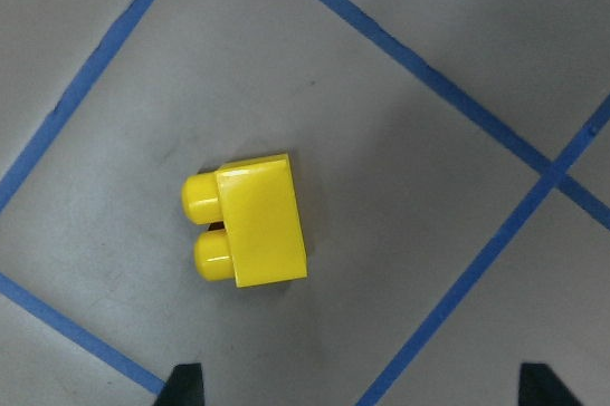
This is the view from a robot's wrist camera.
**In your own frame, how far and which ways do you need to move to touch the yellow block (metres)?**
left by 0.050 m, up by 0.043 m and forward by 0.099 m

